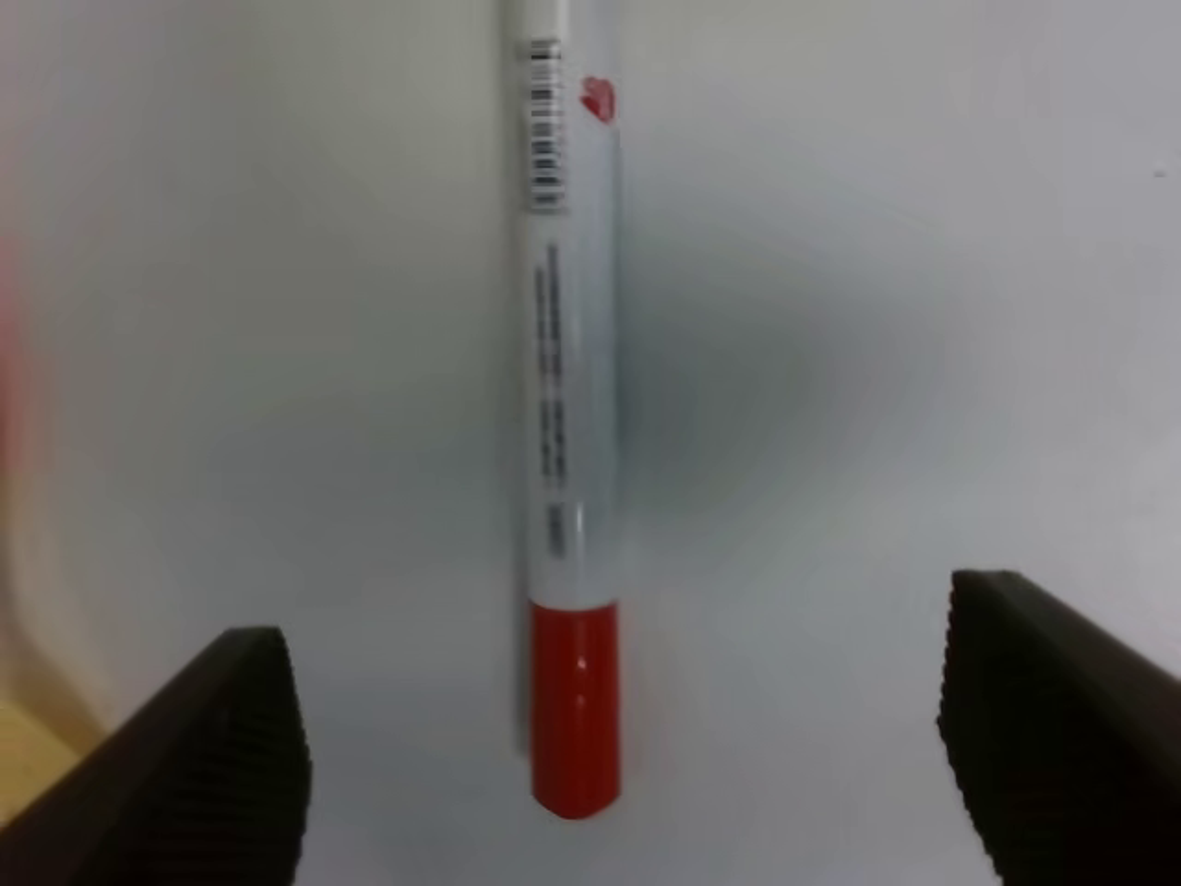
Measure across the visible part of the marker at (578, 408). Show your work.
Actual span ≈ 1.4 cm
Opposite edges: (526, 410), (615, 408)
Span in pixels = √((615 - 526)² + (410 - 408)²) = 89 px
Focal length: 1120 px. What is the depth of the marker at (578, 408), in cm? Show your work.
Distance = focal length · actual span / span in pixels = 1120 · 1.4 / 89 = 17.6 cm
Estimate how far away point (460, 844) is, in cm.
21.1
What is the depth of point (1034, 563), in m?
0.183
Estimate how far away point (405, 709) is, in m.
0.208
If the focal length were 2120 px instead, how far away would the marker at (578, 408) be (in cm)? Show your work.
Distance = focal length · actual span / span in pixels = 2120 · 1.4 / 89 = 33.3 cm
